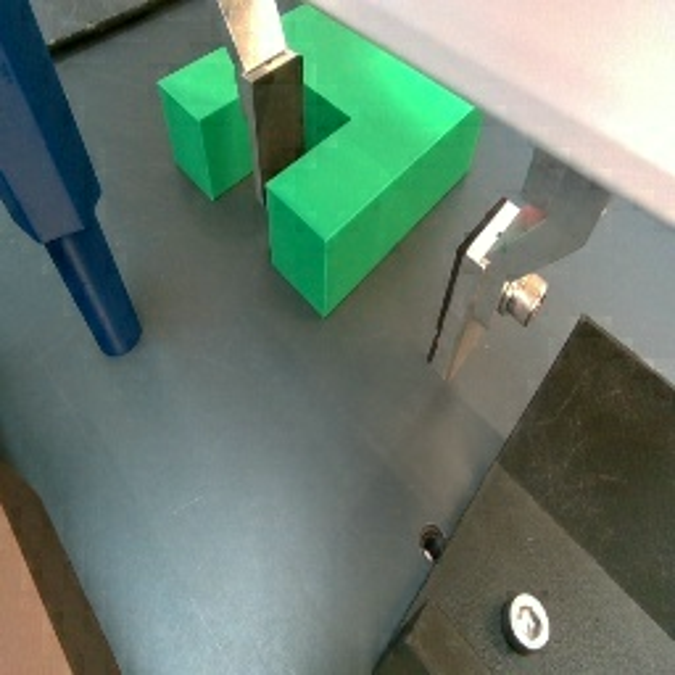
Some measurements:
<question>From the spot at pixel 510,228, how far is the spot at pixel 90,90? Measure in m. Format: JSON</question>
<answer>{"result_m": 0.222}</answer>
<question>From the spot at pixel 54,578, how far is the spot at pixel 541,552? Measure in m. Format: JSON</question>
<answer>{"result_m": 0.125}</answer>
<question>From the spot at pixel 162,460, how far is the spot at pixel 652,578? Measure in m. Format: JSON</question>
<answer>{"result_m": 0.139}</answer>
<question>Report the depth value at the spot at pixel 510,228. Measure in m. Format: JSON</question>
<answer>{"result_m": 0.103}</answer>
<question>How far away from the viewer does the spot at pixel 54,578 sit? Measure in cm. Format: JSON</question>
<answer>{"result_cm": 9.6}</answer>
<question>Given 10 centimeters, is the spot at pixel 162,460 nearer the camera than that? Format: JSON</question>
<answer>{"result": false}</answer>
